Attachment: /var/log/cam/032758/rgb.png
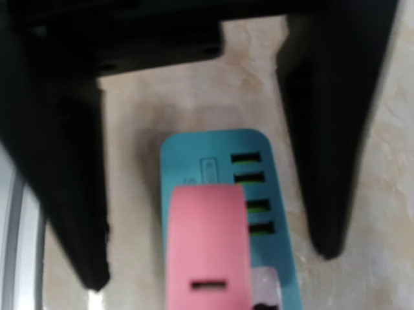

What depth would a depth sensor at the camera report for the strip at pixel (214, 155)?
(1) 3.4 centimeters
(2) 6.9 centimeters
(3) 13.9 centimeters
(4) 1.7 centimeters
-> 3
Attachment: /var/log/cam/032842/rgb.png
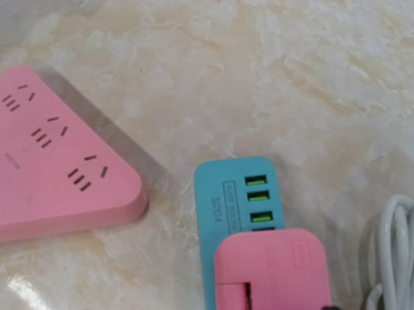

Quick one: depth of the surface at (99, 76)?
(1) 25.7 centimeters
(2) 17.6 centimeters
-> 1
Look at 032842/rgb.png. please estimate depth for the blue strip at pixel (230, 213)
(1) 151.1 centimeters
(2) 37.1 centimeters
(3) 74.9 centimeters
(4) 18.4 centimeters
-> 4
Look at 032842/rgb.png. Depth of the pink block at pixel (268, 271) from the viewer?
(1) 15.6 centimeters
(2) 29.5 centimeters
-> 1
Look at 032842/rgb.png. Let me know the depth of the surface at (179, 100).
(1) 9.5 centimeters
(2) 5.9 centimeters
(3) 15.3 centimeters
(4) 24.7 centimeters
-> 4
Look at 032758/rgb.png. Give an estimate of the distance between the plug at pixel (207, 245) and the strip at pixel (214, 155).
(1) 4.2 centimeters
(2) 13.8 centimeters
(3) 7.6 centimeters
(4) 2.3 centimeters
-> 3
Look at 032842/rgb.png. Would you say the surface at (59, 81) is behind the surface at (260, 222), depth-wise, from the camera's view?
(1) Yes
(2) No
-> 1
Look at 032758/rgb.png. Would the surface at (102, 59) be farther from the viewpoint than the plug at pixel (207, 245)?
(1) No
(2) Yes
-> 2
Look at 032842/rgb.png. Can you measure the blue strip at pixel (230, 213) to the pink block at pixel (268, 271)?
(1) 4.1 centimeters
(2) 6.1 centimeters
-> 1
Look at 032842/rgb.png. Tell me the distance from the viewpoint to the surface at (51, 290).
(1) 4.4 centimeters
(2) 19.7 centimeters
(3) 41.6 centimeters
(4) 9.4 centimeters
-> 2
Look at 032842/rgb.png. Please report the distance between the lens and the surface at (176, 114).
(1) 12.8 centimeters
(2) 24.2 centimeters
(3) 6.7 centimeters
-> 2
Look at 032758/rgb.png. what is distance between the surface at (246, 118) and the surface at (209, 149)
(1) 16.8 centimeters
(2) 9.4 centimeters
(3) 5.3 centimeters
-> 3
